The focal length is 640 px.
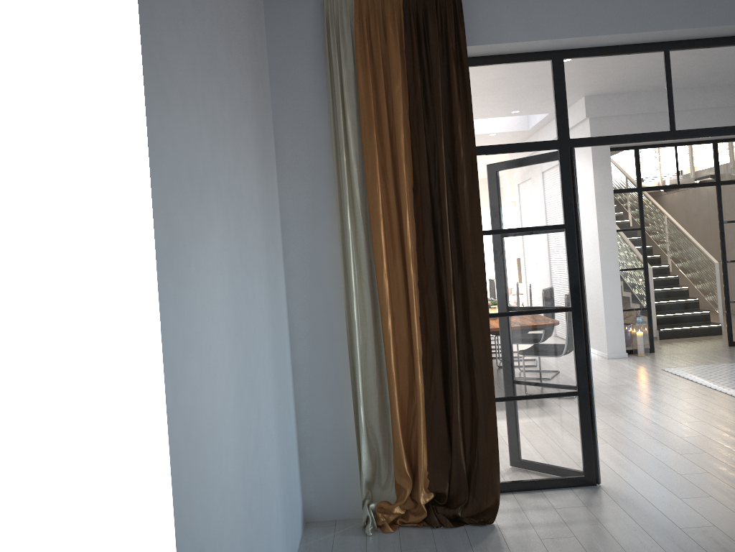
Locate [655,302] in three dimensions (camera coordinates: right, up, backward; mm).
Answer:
(4456, -663, -9838)

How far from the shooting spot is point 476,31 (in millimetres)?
3730

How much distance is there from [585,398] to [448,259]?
4.23 ft

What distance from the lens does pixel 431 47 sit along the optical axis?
142 inches

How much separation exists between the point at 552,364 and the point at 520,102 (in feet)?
5.36

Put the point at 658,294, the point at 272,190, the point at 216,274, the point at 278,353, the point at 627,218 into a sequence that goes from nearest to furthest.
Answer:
the point at 216,274 < the point at 278,353 < the point at 272,190 < the point at 627,218 < the point at 658,294

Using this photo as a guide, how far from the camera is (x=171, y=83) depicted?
1.75m

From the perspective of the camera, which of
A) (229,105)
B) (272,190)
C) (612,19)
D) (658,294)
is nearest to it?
(229,105)

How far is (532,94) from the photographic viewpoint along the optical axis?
3.95 meters

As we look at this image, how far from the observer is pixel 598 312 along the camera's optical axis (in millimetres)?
8307

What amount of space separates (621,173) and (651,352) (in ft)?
7.75

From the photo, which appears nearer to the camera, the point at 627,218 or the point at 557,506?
the point at 557,506

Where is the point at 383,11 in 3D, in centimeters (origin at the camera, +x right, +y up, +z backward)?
(9, 144, -370)

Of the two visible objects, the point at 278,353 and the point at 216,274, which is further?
the point at 278,353

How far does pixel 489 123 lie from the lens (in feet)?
13.0

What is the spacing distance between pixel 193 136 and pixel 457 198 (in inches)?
77.6

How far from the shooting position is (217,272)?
210 centimetres

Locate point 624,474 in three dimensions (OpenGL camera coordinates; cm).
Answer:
(166, -138, -410)

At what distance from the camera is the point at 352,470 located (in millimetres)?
3731

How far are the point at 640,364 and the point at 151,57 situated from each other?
24.0 ft

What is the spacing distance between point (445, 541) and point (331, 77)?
2638 mm

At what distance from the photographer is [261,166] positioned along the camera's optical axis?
10.5 feet

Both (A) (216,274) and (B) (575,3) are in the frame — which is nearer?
(A) (216,274)
